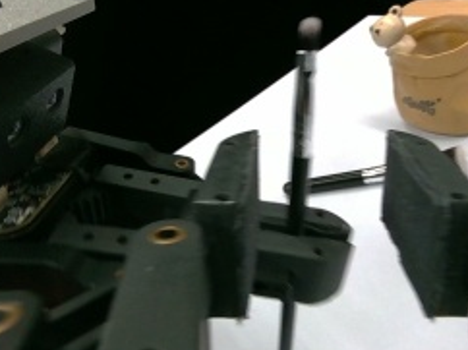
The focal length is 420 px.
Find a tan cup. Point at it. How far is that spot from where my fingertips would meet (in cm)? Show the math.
Where the fingertips would meet: pixel (320, 163), depth ≈ 11.2 cm
Tan cup: pixel (445, 76), depth ≈ 30.7 cm
Ahead = object depth - fingertip depth = 30.7 - 11.2 = 19.5 cm
Right of the fingertips ≈ 10.7 cm
Down from the fingertips ≈ -5.2 cm
Total distance = √(ahead² + right² + down²) = √(19.5² + 10.7² + (-5.2)²) = 22.8 cm
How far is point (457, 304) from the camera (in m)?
0.078
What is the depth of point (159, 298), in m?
0.055
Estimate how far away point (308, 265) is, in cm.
12.7
